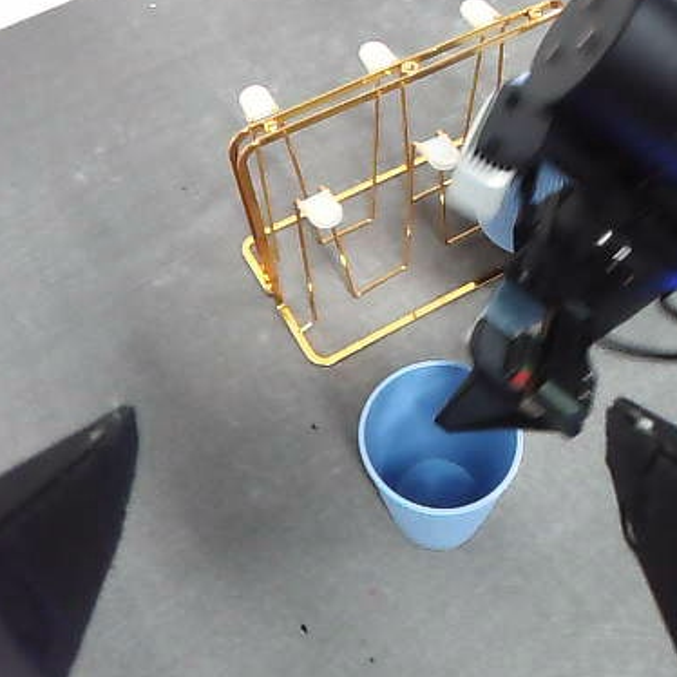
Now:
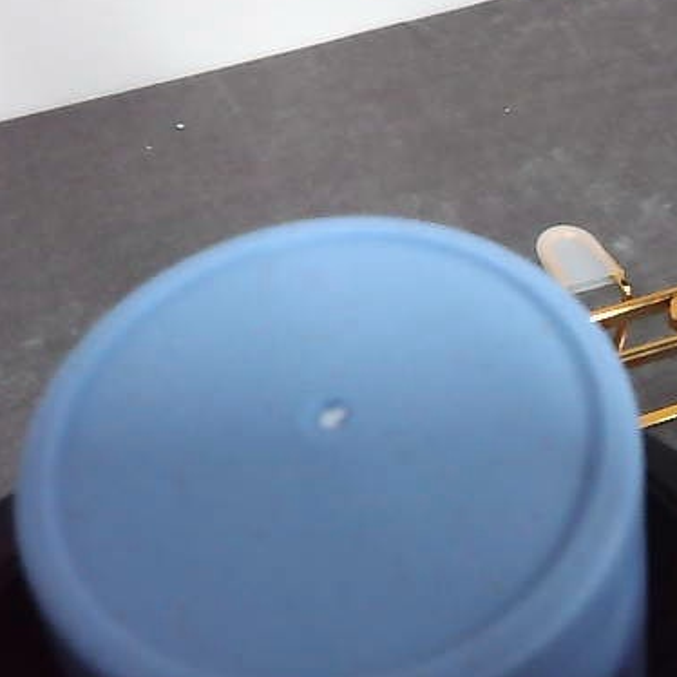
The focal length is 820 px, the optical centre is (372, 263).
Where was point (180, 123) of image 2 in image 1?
[152, 4]
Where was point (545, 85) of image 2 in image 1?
out of view
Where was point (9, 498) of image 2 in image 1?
on the gripper
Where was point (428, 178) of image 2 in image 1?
[322, 22]
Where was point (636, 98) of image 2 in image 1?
out of view
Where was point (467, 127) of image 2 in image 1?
out of view
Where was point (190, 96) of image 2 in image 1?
out of view
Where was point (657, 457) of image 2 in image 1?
on the gripper
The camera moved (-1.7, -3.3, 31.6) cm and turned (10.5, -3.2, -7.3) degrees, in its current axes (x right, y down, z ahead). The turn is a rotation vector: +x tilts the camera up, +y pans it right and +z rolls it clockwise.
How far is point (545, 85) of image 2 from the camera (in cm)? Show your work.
Match in image 1: out of view, so can't triangulate
Depth ≈ 57.8 cm
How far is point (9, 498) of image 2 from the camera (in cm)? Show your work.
Match in image 1: it moves with the camera, so can't triangulate
Depth ≈ 9.8 cm
